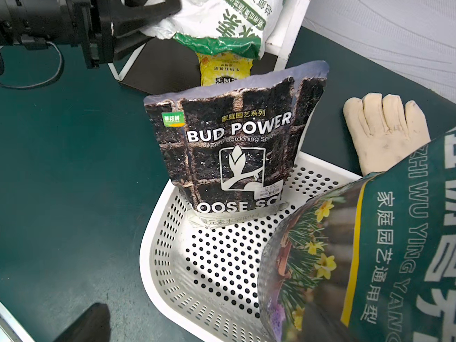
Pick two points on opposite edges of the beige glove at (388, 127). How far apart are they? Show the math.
Real size ≈ 14.0 cm
Edges: (352, 139), (424, 116)
Size in pixels = √((424 - 352)² + (139 - 116)²) = 76 px
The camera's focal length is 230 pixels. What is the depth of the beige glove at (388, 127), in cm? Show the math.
Depth = focal length · real size / size in pixels = 230 · 14.0 / 76 = 42.4 cm
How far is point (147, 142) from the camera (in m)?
0.433
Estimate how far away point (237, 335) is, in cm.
28.8
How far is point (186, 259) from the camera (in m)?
0.362
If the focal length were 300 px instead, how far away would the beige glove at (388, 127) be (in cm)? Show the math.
Depth = focal length · real size / size in pixels = 300 · 14.0 / 76 = 55.3 cm
